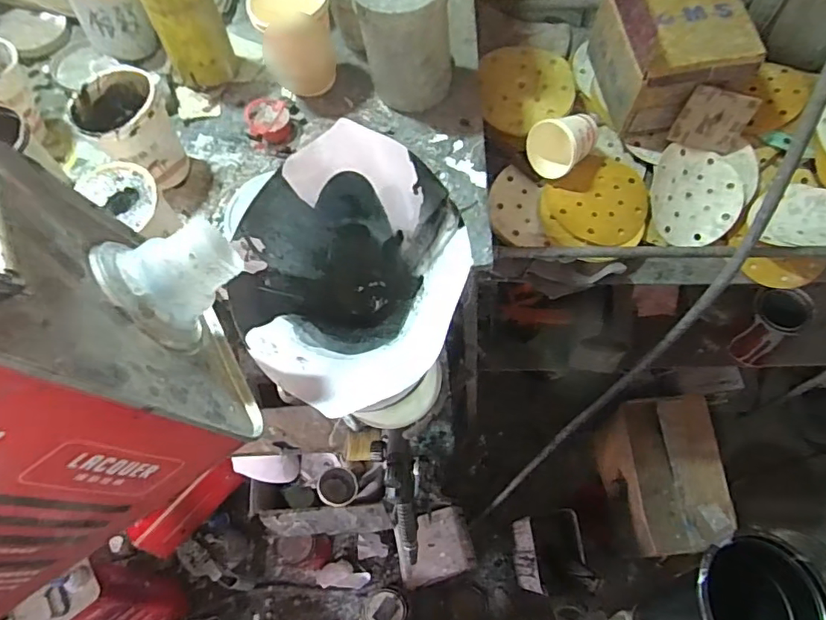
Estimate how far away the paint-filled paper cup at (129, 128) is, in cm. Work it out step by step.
Opposite edges: (74, 94), (187, 178)
True span ≈ 12.9 cm
Span in the image = √((187 - 74)² + (178 - 94)²) = 141 px
Focal length ≈ 530 px
Depth = focal length × true span / span in the image = 530 × 12.9 / 141 = 48.5 cm
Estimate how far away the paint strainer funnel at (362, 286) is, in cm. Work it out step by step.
Opposite edges: (256, 178), (404, 394)
True span ≈ 13.4 cm
Span in the image = √((404 - 256)² + (394 - 178)²) = 262 px
Depth = focal length × true span / span in the image = 530 × 13.4 / 262 = 27.1 cm
